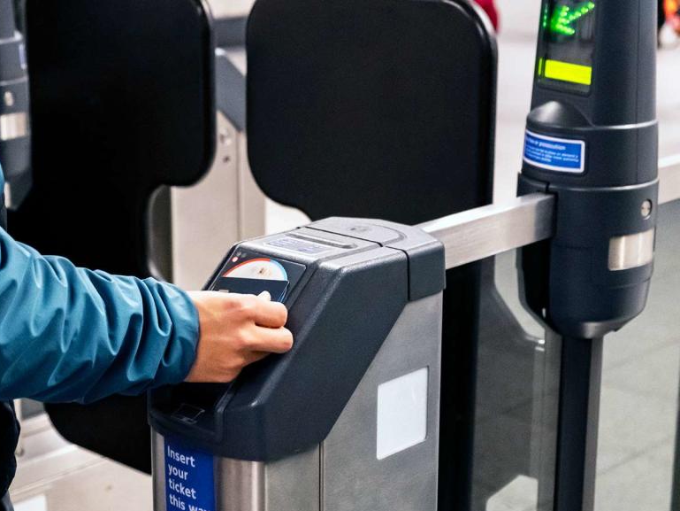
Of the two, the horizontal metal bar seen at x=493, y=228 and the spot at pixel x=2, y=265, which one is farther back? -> horizontal metal bar seen at x=493, y=228
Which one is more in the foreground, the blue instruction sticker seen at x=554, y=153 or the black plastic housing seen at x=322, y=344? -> black plastic housing
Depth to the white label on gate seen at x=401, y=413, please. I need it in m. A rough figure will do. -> 2.2
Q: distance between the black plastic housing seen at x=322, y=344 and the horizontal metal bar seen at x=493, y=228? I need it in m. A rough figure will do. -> 0.4
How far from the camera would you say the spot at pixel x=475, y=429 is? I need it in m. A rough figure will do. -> 2.6
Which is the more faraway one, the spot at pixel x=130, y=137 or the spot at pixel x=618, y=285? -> spot at pixel x=130, y=137
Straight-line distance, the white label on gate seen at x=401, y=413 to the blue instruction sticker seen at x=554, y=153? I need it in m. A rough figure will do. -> 0.4
